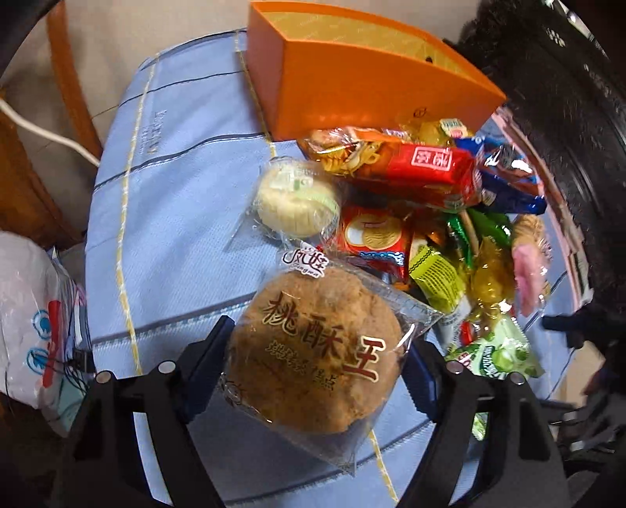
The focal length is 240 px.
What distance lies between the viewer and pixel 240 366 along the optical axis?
94 millimetres

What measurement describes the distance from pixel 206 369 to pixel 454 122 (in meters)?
0.310

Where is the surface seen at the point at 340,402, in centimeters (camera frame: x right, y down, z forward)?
(1.1, 5.5, 8.0)

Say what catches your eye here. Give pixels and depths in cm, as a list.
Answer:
- wrapped walnut cookie (313, 351): 8.8 cm
- blue tabletop cloth (176, 195): 18.4 cm
- pale round pastry (295, 205): 15.5 cm

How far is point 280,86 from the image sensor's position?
16.1 cm

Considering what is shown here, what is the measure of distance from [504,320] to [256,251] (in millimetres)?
239

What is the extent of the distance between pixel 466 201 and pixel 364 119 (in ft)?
0.478

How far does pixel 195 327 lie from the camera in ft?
0.502

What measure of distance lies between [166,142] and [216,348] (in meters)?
0.228

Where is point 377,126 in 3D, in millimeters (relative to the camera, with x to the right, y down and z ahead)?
(75, -149, 234)

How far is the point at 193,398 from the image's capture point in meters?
0.065

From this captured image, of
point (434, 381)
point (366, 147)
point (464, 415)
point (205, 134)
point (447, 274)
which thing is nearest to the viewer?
point (464, 415)

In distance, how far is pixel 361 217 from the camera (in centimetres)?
18.0

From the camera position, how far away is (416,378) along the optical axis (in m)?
0.077

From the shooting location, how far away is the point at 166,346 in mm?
144

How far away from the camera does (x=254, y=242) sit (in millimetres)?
183

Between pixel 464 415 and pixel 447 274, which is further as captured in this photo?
pixel 447 274

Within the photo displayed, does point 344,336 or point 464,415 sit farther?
point 344,336
